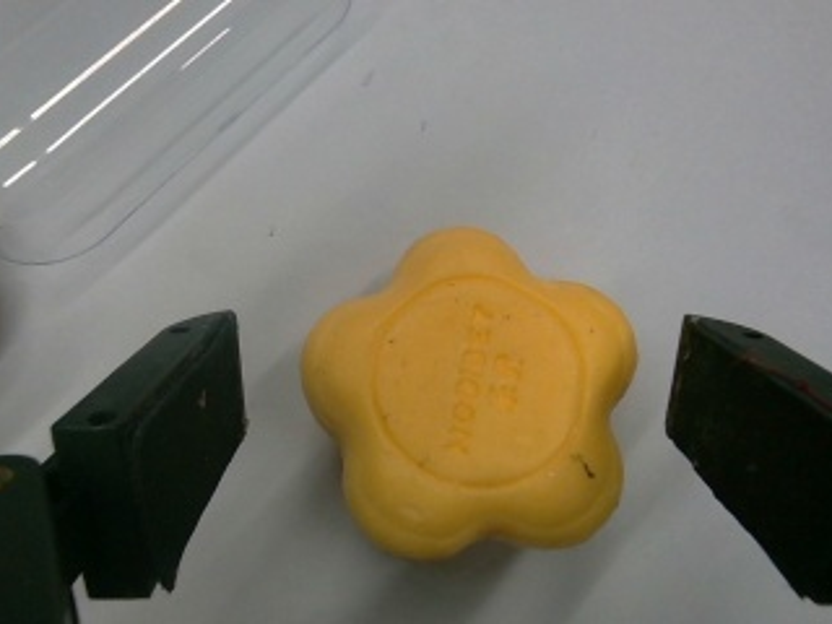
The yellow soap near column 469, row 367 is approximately 6.0 cm in width.
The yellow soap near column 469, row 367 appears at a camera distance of 10.0 cm.
